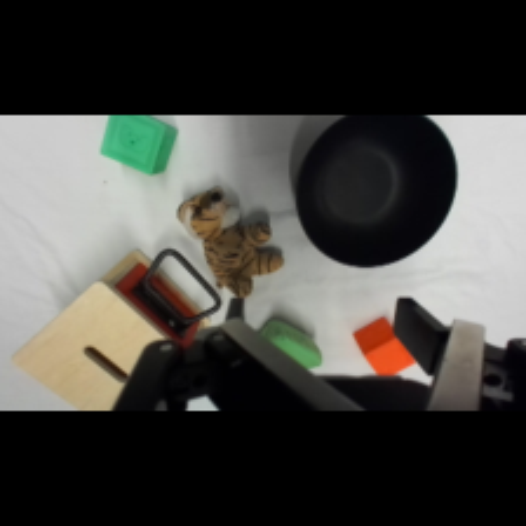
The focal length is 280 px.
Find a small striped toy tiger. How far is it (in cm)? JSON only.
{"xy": [231, 243], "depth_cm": 34.1}
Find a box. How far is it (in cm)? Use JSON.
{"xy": [85, 344], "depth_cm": 32.2}
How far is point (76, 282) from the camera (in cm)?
41.2
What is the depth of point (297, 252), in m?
0.408
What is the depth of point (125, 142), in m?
0.308
